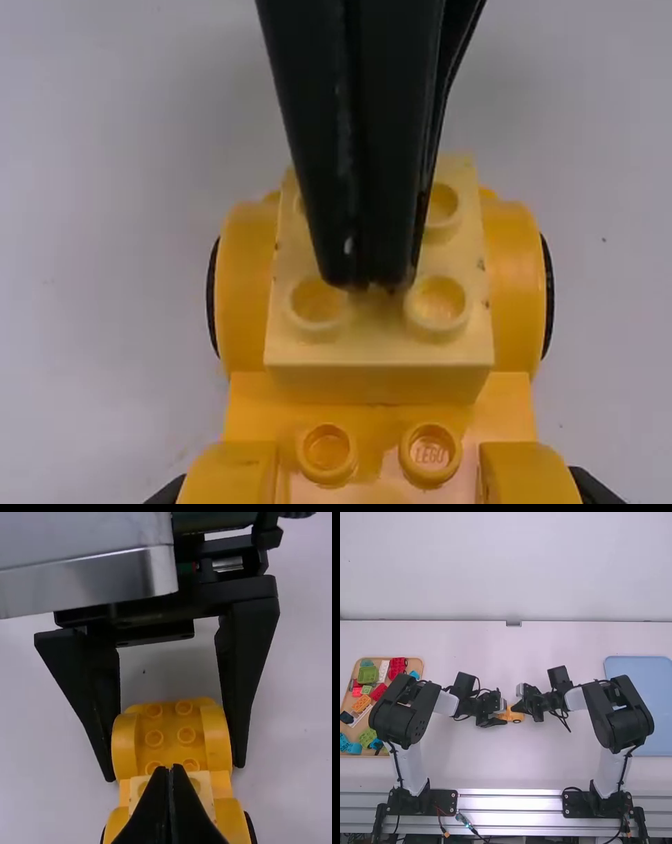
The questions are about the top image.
[INFO] offset from gripper axis to the pale yellow block at pixel (379, 342): left by 0 centimetres, up by 4 centimetres
[INFO] the pale yellow block at pixel (379, 342) z-depth: 7 centimetres
